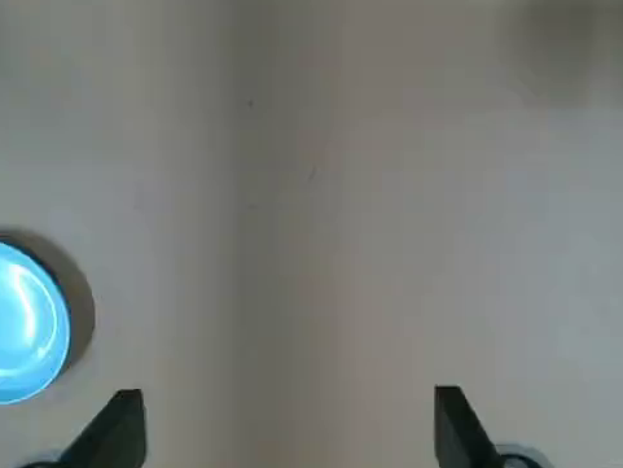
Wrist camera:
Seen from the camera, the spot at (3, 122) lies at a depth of 55.8 centimetres.
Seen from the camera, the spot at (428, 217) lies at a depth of 54.5 centimetres.
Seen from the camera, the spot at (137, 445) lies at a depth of 13.9 centimetres.
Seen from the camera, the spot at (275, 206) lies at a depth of 55.5 centimetres.
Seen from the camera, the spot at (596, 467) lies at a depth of 59.3 centimetres.
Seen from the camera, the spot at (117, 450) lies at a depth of 12.4 centimetres.
